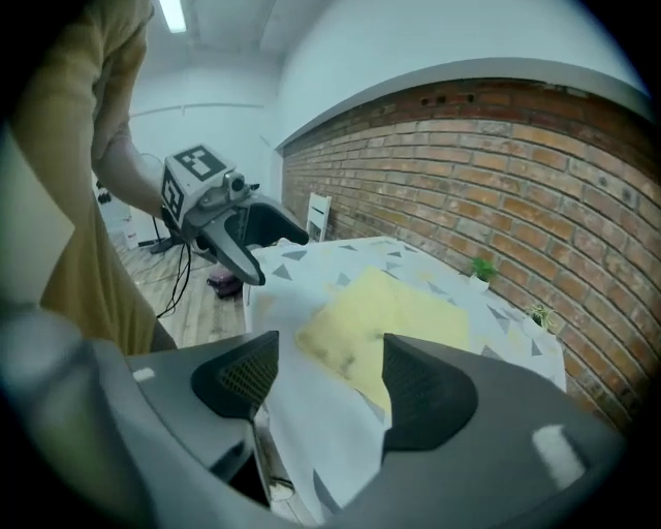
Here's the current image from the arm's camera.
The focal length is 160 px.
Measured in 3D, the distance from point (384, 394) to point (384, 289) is 224 mm.
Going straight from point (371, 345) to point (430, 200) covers 568 mm.
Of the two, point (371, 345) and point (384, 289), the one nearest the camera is point (371, 345).
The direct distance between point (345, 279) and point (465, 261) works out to 435 mm.
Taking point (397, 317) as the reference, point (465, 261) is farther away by 172 mm.
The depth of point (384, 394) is 145 mm.
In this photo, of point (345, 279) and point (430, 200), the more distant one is point (430, 200).
